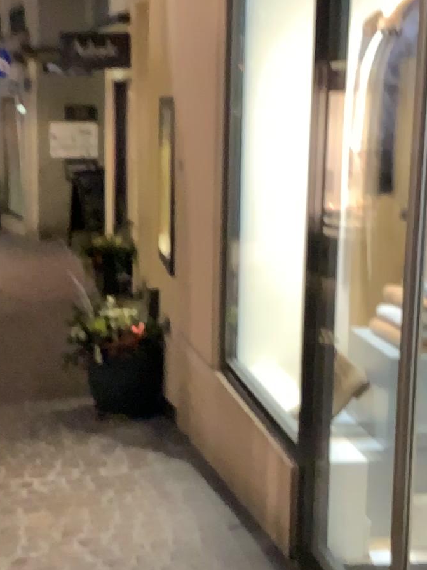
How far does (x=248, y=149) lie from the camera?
4.30 m

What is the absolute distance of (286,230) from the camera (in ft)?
13.8

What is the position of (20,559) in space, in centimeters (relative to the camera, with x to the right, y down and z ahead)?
(-64, 91, 335)

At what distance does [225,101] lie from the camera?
170 inches

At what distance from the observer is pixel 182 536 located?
3.57 metres

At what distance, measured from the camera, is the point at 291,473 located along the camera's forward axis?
10.5ft

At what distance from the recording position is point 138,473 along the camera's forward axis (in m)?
4.27

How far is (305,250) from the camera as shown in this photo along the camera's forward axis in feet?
10.4

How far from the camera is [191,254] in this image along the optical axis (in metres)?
4.24

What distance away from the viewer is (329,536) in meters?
3.31

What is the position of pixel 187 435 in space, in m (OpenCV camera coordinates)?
(-0.12, 0.66, 4.51)
